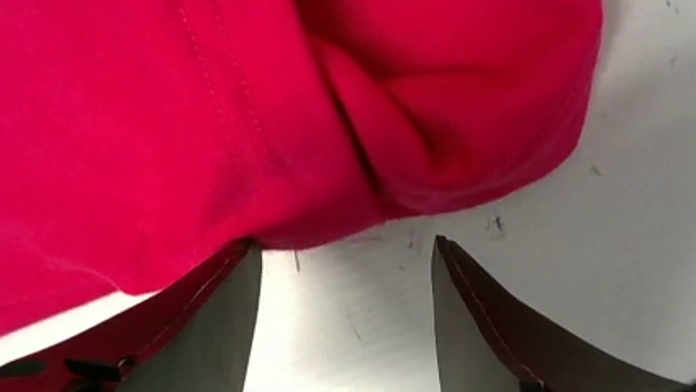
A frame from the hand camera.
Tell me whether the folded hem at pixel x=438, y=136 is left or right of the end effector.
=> right
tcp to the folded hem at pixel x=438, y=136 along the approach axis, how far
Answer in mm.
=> about 9 mm
